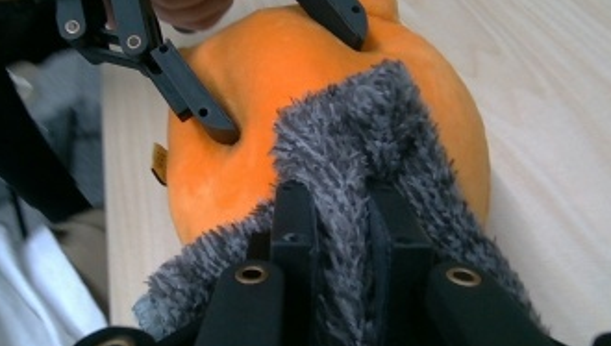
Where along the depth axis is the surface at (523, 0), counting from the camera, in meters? Roughly 0.264 m from the viewpoint.
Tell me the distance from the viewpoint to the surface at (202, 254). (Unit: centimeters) 8.7 cm from the camera.
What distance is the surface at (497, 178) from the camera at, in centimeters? Its depth is about 20.1 cm.
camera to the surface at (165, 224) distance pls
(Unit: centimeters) Close to 23.0 cm.
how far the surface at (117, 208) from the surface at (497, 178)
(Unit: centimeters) roughly 21.6 cm
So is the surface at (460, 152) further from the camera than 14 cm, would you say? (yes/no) no
